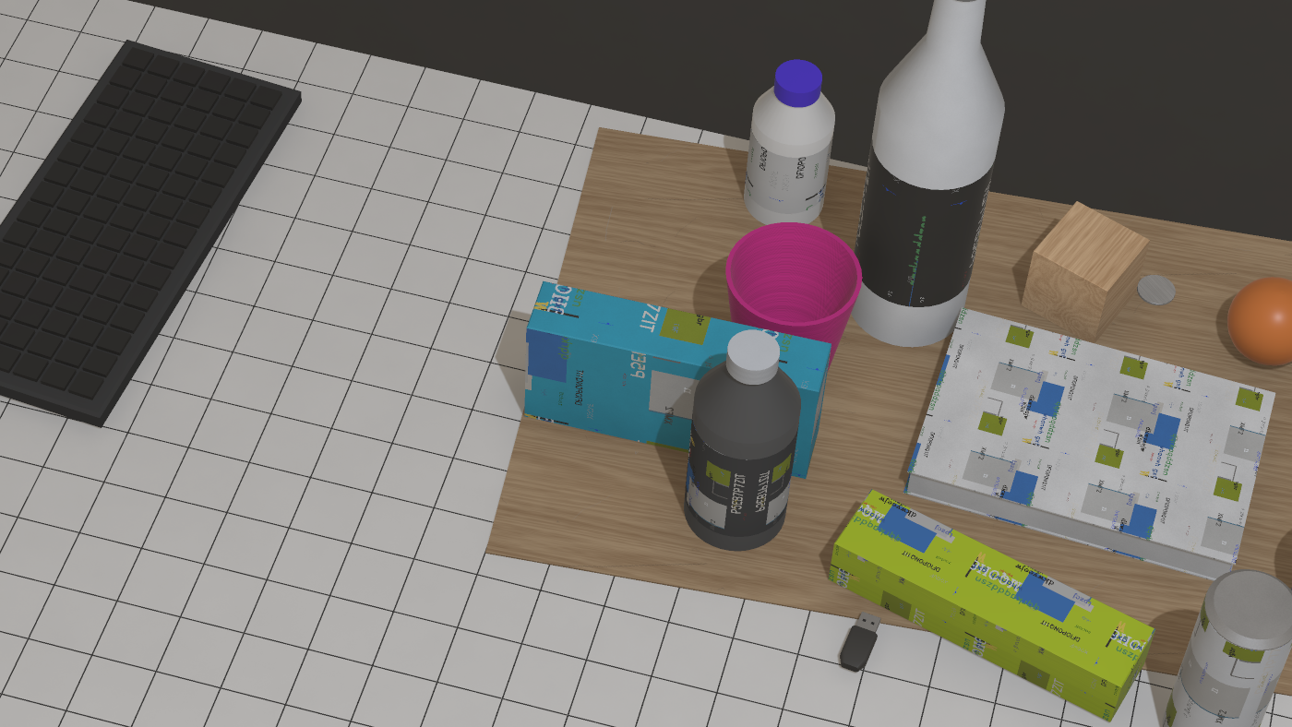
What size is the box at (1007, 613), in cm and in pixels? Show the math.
Actual size ≈ 19.1 cm
Opposite edges: (842, 530), (1135, 677)
Size in the image = √((1135 − 842)² + (677 − 530)²) = 328 px
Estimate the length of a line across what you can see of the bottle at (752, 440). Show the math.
Actual size ≈ 6.1 cm
Opposite edges: (691, 434), (794, 445)
Size in the image = √((794 − 691)² + (445 − 434)²) = 104 px
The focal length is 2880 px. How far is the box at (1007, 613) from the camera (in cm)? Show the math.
Depth = focal length × actual size / size in the image = 2880 × 19.1 / 328 = 167.7 cm
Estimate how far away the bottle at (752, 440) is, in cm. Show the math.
Depth = focal length × actual size / size in the image = 2880 × 6.1 / 104 = 168.9 cm
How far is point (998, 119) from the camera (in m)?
1.711
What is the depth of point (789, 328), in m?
1.741
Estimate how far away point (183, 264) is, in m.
1.844
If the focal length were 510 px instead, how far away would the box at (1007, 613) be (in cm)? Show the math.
Depth = focal length × actual size / size in the image = 510 × 19.1 / 328 = 29.7 cm
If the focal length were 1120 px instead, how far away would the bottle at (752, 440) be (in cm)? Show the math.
Depth = focal length × actual size / size in the image = 1120 × 6.1 / 104 = 65.7 cm
